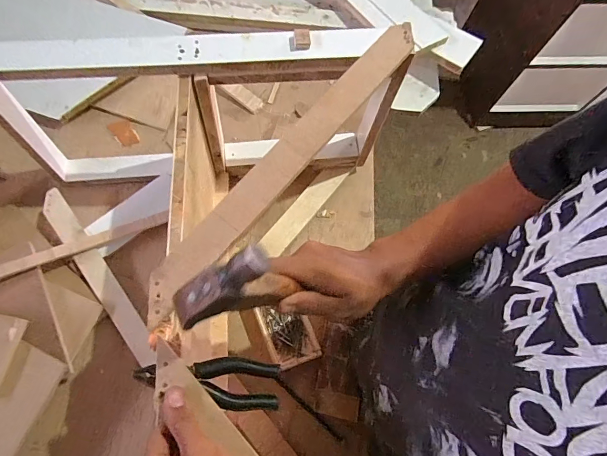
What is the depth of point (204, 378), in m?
0.373
